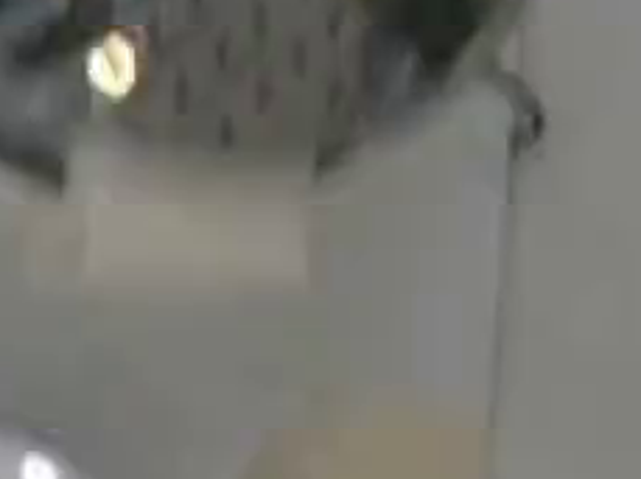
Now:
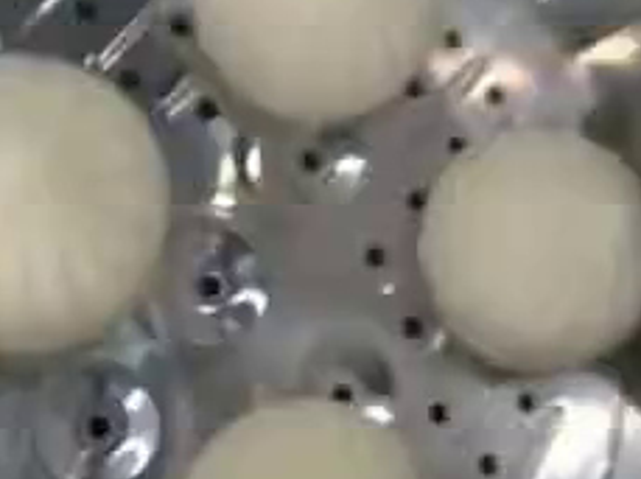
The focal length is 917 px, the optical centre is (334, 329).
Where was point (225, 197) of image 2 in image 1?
out of view
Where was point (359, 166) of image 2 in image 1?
out of view
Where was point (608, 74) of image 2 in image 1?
out of view
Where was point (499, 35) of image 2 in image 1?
out of view
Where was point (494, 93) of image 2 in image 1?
out of view
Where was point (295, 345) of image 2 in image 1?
out of view
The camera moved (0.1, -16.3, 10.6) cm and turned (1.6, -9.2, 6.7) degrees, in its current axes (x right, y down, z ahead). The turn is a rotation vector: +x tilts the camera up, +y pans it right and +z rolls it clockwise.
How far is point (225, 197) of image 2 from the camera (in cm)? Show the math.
Same point in image 1: out of view, so can't triangulate
Estimated depth: about 27.1 cm
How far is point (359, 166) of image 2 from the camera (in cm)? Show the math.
Same point in image 1: out of view, so can't triangulate
Estimated depth: about 28.4 cm
